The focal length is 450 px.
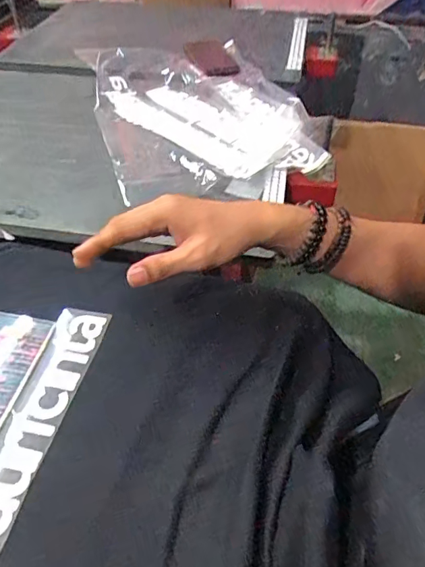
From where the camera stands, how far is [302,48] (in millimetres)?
979

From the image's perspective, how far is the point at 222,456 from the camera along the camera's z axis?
0.35m

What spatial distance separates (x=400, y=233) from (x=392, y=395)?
0.16 m

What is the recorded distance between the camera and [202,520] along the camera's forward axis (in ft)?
1.05

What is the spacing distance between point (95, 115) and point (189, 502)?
64.9cm

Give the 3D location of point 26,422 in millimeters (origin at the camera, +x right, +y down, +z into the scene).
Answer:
(-152, 113, 369)

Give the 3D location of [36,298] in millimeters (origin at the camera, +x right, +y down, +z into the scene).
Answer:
(-182, 15, 467)

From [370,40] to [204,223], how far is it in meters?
1.33

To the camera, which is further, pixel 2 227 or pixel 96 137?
pixel 96 137

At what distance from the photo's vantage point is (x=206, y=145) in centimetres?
69.8

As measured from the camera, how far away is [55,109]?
0.83 metres

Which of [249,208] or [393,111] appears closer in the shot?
[249,208]

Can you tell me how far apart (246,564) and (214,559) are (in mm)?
22

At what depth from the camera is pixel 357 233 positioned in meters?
0.44

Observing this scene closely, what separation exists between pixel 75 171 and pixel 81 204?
0.206 feet

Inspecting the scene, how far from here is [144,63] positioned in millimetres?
849

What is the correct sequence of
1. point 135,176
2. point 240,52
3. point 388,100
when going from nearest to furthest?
point 135,176
point 240,52
point 388,100

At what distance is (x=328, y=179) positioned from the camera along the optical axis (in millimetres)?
669

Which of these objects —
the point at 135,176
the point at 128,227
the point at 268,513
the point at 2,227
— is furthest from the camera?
the point at 135,176

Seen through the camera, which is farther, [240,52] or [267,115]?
[240,52]

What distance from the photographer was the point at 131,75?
0.84 m

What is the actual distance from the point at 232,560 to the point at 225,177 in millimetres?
474

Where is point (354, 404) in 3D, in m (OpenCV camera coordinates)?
(0.124, 0.106, 0.396)
